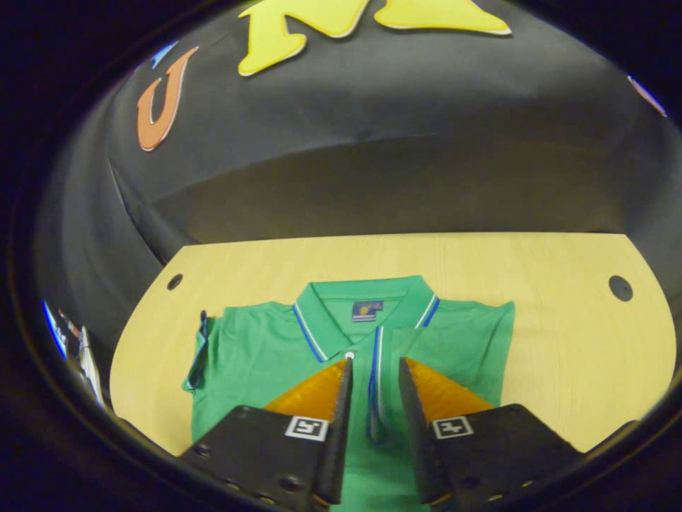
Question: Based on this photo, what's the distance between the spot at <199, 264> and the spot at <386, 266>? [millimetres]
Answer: Approx. 422 millimeters

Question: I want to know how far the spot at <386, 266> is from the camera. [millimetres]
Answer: Approx. 315 millimeters

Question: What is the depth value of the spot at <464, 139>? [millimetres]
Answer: Approx. 195 millimeters

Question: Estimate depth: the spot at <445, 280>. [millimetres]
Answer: Approx. 265 millimeters

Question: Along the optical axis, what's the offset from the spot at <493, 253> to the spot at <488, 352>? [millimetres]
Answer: Approx. -110 millimeters

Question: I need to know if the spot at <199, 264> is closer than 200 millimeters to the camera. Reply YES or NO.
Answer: NO

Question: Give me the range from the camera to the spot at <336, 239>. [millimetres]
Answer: Approx. 398 millimeters

